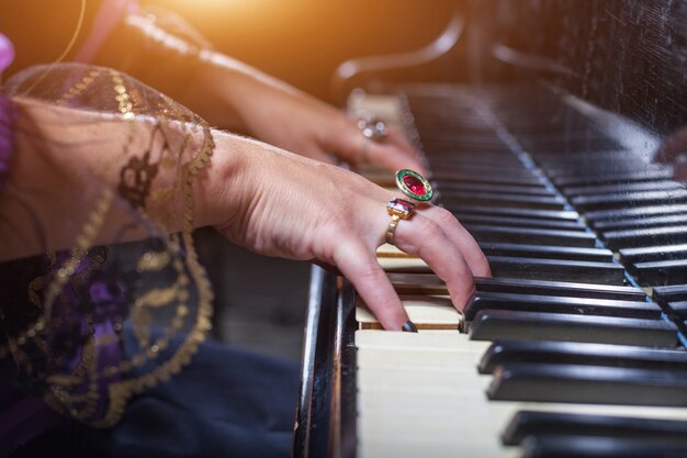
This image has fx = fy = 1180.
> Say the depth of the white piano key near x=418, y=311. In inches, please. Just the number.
21.3
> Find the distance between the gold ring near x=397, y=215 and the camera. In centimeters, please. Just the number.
53.8
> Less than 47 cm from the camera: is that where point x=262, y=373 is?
Nope
